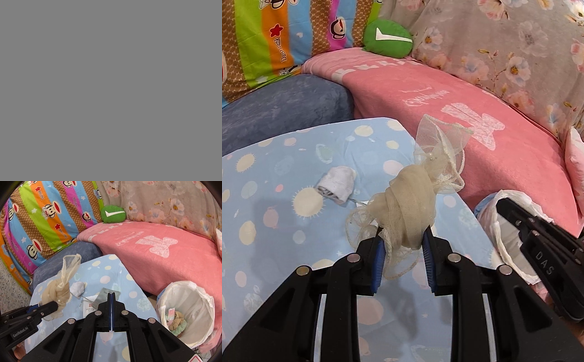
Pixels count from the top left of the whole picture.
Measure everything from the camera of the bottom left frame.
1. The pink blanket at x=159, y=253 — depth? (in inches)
14.1 inches.
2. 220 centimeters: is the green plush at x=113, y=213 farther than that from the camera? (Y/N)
N.
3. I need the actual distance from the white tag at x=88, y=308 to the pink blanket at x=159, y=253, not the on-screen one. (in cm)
39.1 centimeters.
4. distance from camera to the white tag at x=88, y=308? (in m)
0.287 meters.
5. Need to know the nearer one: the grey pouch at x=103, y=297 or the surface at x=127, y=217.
The grey pouch at x=103, y=297.
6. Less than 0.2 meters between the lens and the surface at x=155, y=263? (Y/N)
N.
